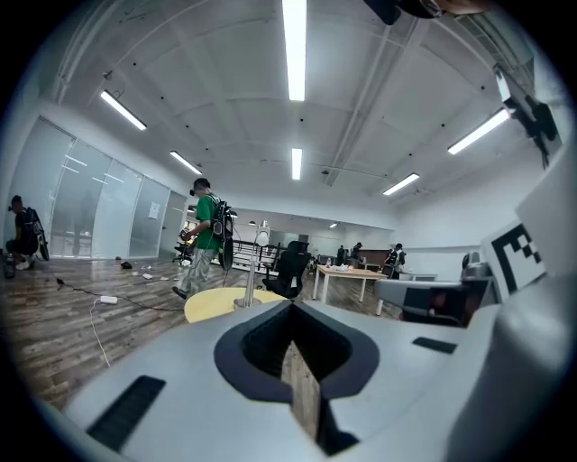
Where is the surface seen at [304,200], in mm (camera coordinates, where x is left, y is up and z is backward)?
(-464, 1072, -4552)

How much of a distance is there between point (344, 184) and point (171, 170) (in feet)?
19.465

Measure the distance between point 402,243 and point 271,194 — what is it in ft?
16.434

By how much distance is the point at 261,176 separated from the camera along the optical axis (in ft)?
15.389

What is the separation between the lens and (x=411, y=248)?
144.21 inches

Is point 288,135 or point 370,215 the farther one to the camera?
point 370,215

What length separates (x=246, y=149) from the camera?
3.564 m

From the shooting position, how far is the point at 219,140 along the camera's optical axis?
321.2cm

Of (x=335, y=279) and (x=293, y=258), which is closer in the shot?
(x=293, y=258)

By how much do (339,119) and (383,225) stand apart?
3829 mm

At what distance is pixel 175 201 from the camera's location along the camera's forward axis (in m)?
3.941

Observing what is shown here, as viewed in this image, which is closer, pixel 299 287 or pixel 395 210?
pixel 299 287

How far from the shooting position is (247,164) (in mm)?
4323

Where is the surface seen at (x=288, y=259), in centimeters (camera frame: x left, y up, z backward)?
(3.5, -37.0, -181.7)

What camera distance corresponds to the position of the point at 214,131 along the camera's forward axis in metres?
2.866

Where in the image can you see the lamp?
[250,273]

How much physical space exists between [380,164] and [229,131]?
404.7 cm

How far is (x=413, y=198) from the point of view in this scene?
3.652 meters
